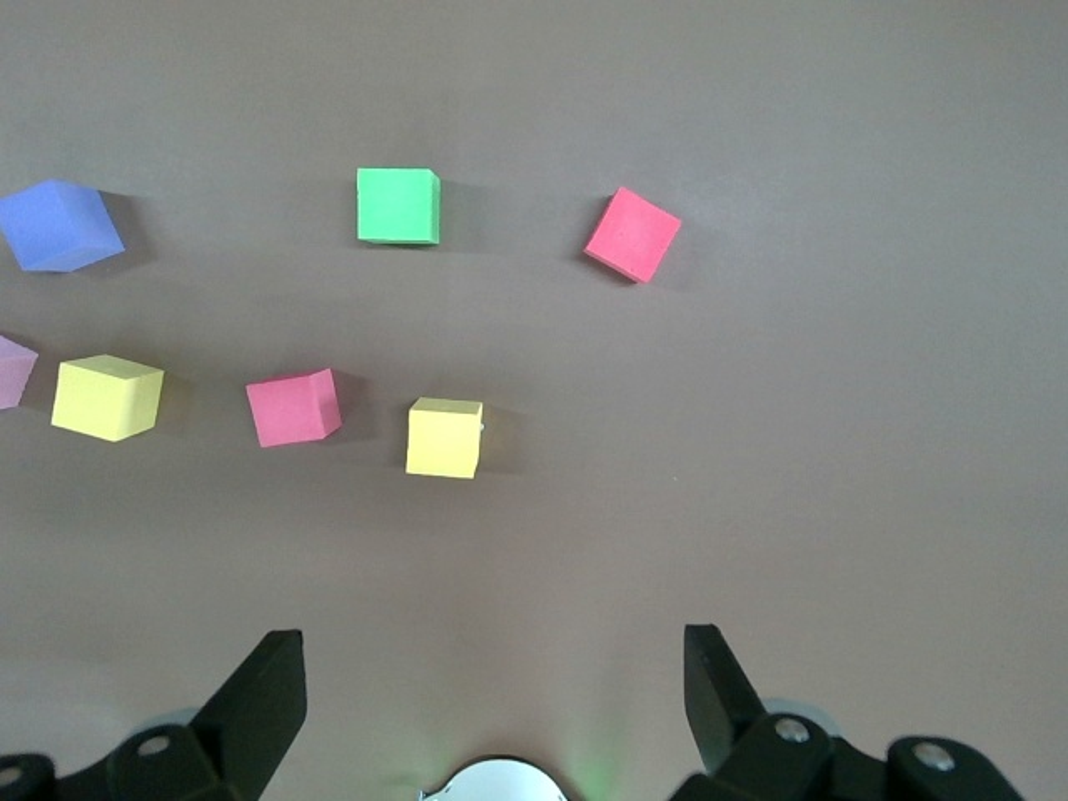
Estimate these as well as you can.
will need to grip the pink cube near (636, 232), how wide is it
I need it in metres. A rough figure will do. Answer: 0.06 m.
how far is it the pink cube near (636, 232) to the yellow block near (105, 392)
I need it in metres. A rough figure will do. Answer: 0.49 m.
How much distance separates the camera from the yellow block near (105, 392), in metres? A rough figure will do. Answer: 0.58 m.
